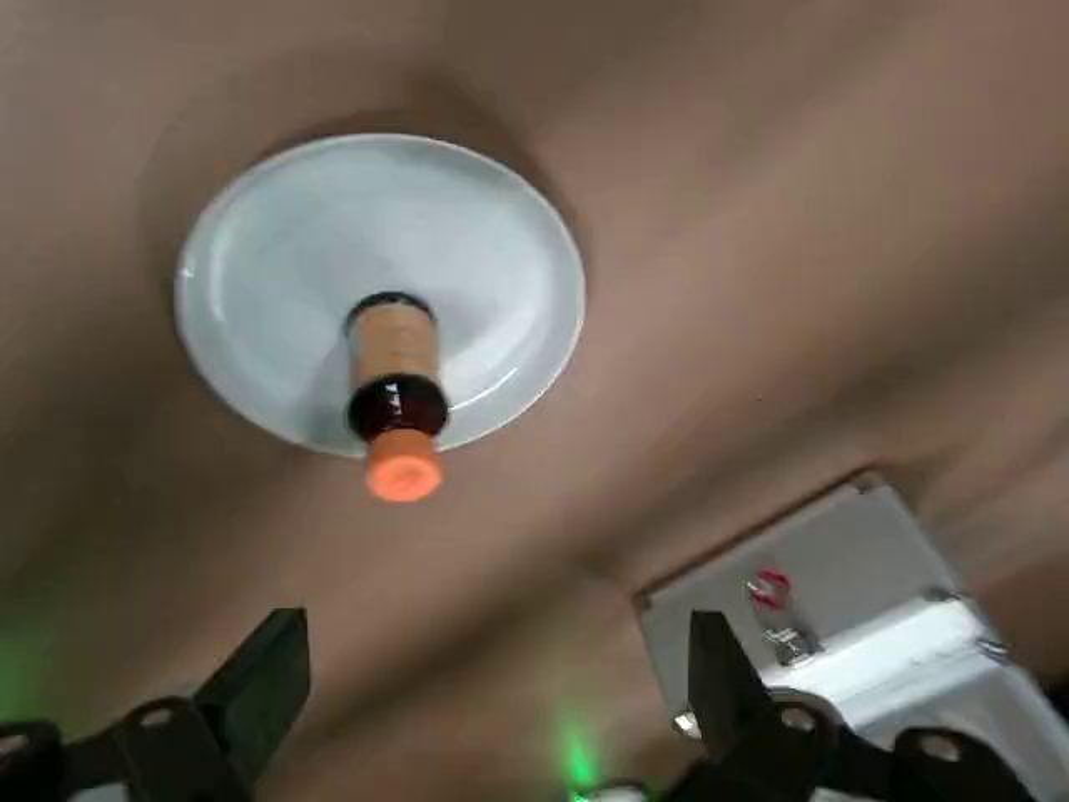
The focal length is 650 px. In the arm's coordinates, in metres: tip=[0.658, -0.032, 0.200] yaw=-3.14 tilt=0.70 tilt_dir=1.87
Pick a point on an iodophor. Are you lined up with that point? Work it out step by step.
Iodophor: pixel (398, 403)
Going straight down, the gripper lands at: (418, 225)
Offset right in the image ≈ -0.021 m
Offset up in the image ≈ -0.041 m
Image right, in the arm's axes = (cos(yaw), sin(yaw)) = (cos(-3.14), sin(-3.14)) = (-1.000, -0.002)
Image up, in the arm's axes = (-sin(yaw), cos(yaw)) = (0.002, -1.000)
Move = offset right × image right + offset up × image up = -0.021 × (-1.000, -0.002) + (-0.041) × (0.002, -1.000) = (0.021, 0.041) m
Target = tip + move = (0.658, -0.032) + (0.021, 0.041) = (0.679, 0.009) m
Length of the move = √(0.021² + 0.041²) = 0.046 m
Lined up (within 0.02 m)? 0.046 ≥ 0.02, so no
